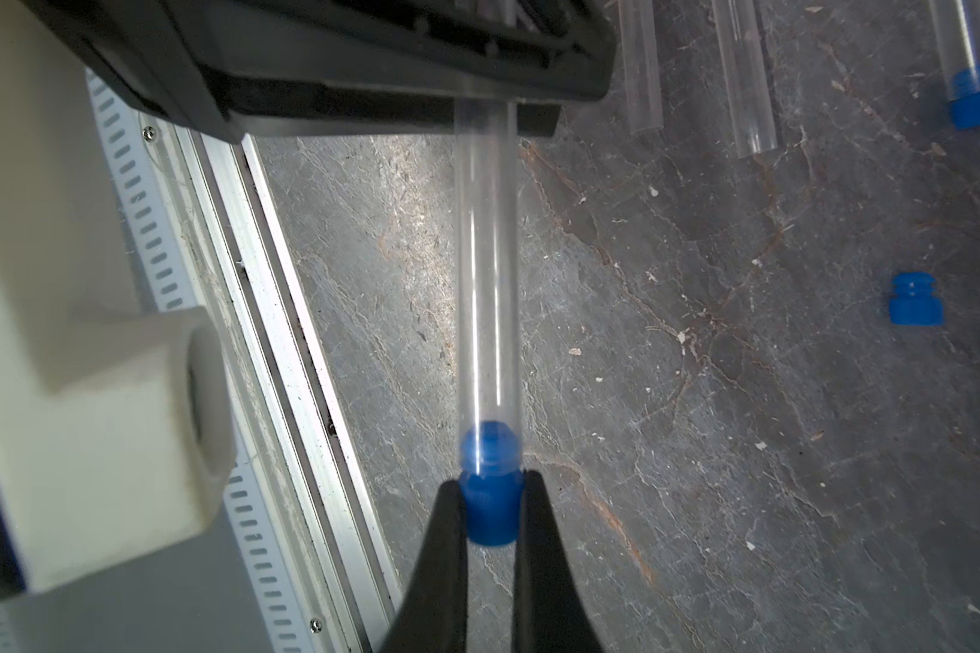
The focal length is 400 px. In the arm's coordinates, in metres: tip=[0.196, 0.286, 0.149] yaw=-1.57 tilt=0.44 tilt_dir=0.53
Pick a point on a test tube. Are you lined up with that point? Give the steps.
Test tube: at (490, 479)
Going straight down, the gripper lands at: (482, 512)
Gap right in the picture: about 0.003 m
Gap up in the picture: about 0.012 m
Picture right, in the arm's axes = (cos(yaw), sin(yaw)) = (cos(-1.57), sin(-1.57)) = (0.001, -1.000)
Picture up, in the arm's axes = (-sin(yaw), cos(yaw)) = (1.000, 0.001)
Move = gap right * picture right + gap up * picture up = 0.003 * (0.001, -1.000) + 0.012 * (1.000, 0.001) = (0.012, -0.003) m
Target = tip + move = (0.196, 0.286) + (0.012, -0.003) = (0.208, 0.283) m
Distance to move = sqrt(0.012^2 + (-0.003)^2) = 0.012 m
Lined up (within 0.02 m)? 0.012 < 0.02, so yes
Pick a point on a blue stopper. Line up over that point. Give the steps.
Blue stopper: at (914, 310)
Going straight down, the gripper lands at: (482, 512)
Gap right in the picture: about 0.161 m
Gap up in the picture: about 0.036 m
Picture right, in the arm's axes = (cos(yaw), sin(yaw)) = (cos(-1.57), sin(-1.57)) = (0.001, -1.000)
Picture up, in the arm's axes = (-sin(yaw), cos(yaw)) = (1.000, 0.001)
Move = gap right * picture right + gap up * picture up = 0.161 * (0.001, -1.000) + 0.036 * (1.000, 0.001) = (0.036, -0.161) m
Target = tip + move = (0.196, 0.286) + (0.036, -0.161) = (0.232, 0.125) m
Distance to move = sqrt(0.036^2 + (-0.161)^2) = 0.165 m
Lined up to begin with (within 0.02 m)? 0.165 >= 0.02, so no
